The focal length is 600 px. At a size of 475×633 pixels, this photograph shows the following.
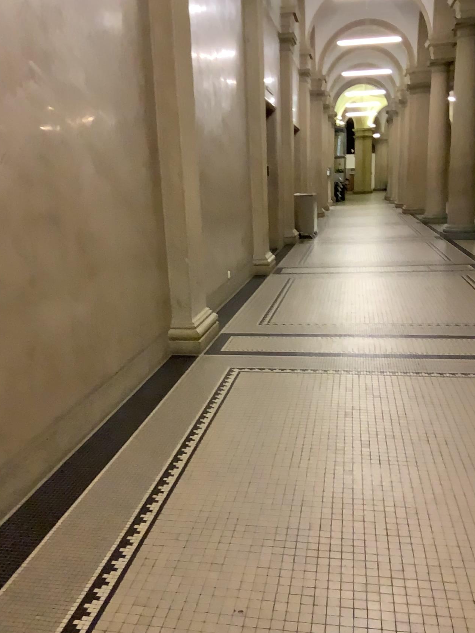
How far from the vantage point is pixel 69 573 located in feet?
7.24

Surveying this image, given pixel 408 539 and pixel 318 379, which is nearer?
pixel 408 539

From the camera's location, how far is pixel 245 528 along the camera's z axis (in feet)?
8.08

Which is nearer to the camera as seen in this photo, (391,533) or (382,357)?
(391,533)

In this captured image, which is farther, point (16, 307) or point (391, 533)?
point (16, 307)

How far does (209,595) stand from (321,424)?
5.11 ft

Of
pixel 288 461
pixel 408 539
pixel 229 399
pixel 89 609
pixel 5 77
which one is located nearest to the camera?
pixel 89 609

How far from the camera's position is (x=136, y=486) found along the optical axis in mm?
2848

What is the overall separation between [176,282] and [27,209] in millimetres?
2196

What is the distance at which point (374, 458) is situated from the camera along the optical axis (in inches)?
119

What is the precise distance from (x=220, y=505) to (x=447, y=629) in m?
1.08

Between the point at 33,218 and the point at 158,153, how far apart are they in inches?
80.4

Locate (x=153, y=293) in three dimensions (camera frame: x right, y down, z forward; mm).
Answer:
(-664, -183, 4706)

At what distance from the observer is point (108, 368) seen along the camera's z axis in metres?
3.76

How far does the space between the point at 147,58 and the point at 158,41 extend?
191 mm

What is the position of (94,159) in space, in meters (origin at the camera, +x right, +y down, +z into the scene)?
(-0.84, -0.93, 3.52)

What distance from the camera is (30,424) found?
2.81 meters

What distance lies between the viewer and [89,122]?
345 cm

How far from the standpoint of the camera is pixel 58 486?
2862 millimetres

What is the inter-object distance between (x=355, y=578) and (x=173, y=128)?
12.0ft

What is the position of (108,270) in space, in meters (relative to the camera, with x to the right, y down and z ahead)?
(-0.82, -0.29, 3.77)

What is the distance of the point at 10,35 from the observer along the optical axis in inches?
104

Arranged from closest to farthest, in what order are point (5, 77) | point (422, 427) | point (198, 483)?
point (5, 77), point (198, 483), point (422, 427)
